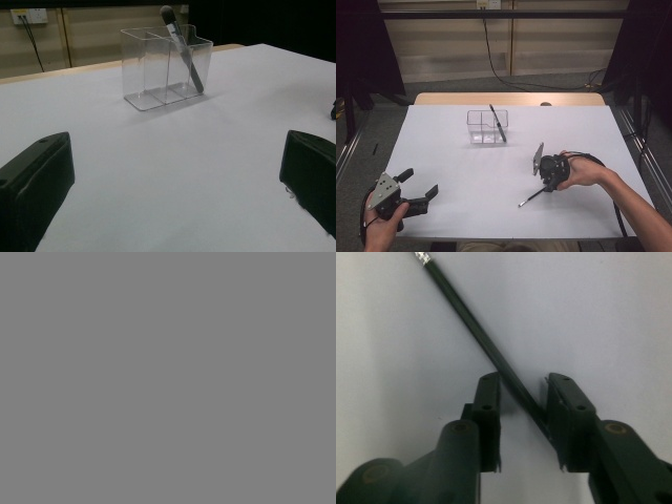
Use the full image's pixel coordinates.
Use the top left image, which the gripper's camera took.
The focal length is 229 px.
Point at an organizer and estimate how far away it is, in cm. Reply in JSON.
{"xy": [152, 73], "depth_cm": 30.2}
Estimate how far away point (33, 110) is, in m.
0.318
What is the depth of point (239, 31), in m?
1.367
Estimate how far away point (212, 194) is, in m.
0.208
